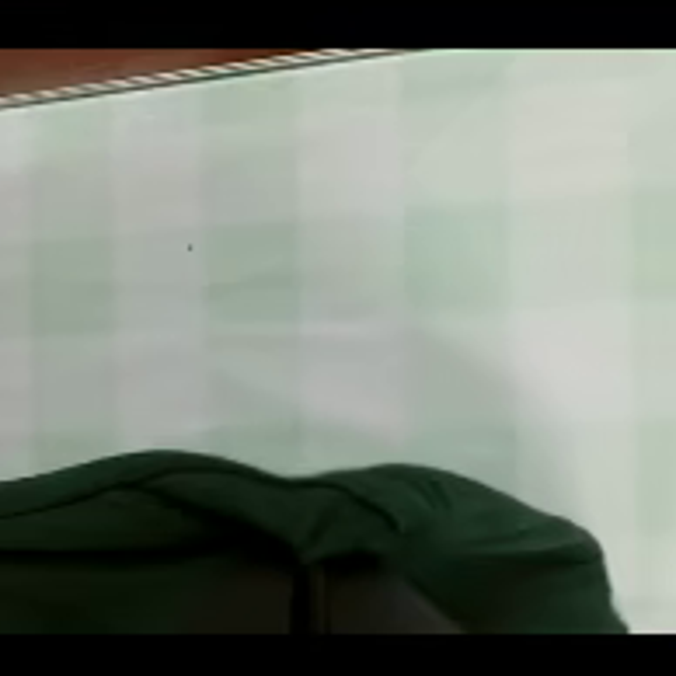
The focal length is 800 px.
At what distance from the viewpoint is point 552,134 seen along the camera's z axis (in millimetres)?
294

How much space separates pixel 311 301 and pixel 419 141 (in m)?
0.07

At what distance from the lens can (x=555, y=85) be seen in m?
0.30

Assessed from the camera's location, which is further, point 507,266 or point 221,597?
point 507,266

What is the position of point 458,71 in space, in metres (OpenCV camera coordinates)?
(0.044, -0.098, 0.303)

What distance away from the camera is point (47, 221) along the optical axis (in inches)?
12.97

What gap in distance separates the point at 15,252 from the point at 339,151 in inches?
5.57

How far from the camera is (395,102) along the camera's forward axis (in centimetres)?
30.7

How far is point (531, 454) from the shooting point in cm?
28.9

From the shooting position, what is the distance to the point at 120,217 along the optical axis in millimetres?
324

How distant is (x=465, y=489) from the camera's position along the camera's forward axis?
0.964ft

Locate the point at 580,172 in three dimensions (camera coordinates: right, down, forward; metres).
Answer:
(0.084, -0.058, 0.288)

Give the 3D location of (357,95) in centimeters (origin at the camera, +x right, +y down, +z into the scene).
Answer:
(0.7, -9.2, 31.0)

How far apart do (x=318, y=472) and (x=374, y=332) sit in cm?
5.8

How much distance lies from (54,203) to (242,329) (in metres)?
0.10

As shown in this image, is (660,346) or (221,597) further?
(660,346)

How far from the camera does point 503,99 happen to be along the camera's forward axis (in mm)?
299

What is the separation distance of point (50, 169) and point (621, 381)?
239 millimetres

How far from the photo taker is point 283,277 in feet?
1.02

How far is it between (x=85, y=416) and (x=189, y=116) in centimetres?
12.8

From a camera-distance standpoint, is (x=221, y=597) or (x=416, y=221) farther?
(x=416, y=221)
